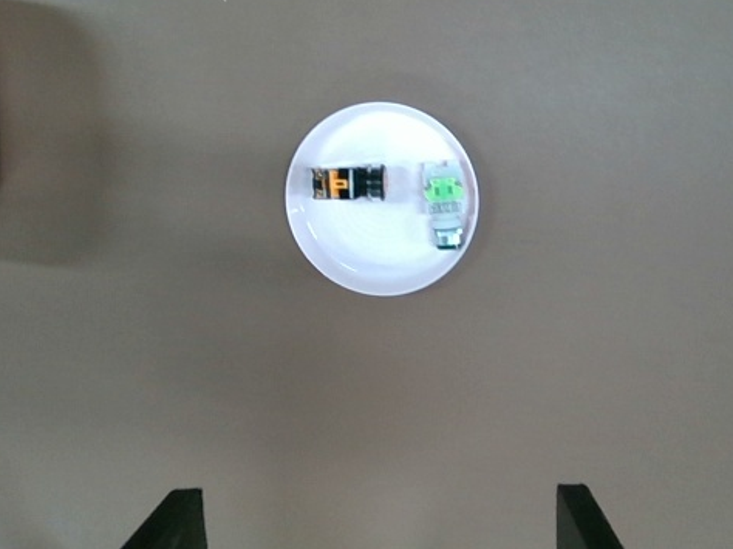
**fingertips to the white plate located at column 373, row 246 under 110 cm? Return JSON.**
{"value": true}

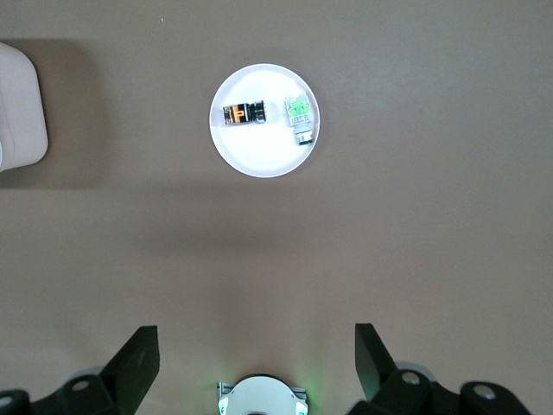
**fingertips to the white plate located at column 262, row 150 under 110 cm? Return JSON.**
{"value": true}

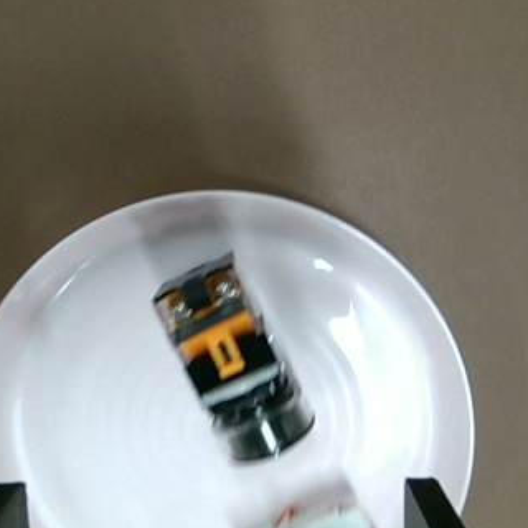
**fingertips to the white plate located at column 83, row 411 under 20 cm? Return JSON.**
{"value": true}

